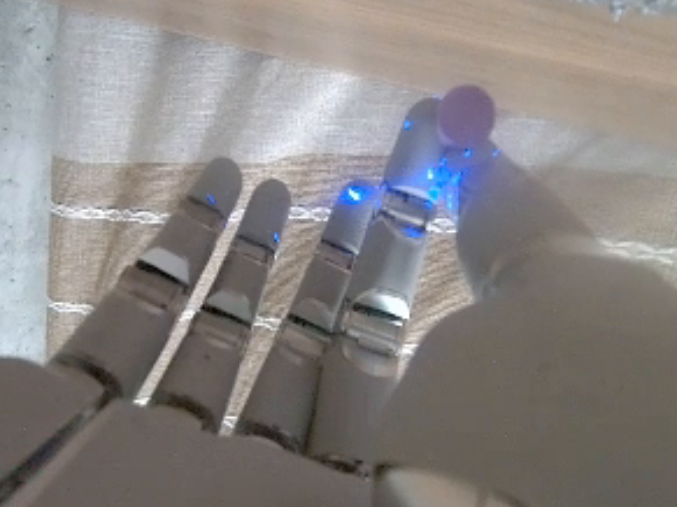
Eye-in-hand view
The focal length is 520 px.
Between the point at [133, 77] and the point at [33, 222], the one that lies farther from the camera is the point at [33, 222].
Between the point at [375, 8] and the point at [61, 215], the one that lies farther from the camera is the point at [61, 215].
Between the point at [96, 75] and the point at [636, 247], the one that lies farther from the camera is the point at [96, 75].
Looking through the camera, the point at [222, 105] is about 0.508 m away.
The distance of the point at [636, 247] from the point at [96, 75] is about 0.508 m.
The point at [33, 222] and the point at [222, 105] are 0.288 m apart.
